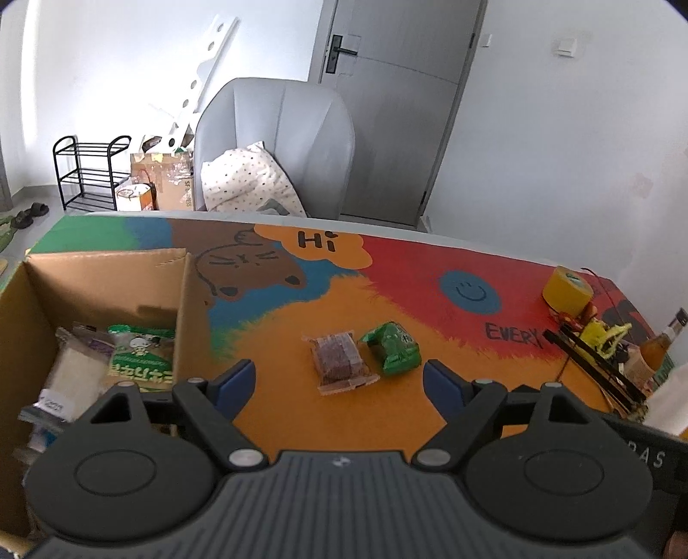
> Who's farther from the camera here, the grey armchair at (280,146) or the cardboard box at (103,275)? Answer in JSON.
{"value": "grey armchair"}
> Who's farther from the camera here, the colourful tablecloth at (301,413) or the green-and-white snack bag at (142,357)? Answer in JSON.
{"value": "colourful tablecloth"}
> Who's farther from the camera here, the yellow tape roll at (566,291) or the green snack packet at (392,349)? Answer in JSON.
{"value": "yellow tape roll"}
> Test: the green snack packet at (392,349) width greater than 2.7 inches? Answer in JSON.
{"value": false}
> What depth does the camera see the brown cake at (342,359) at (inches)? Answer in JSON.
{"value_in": 10.3}
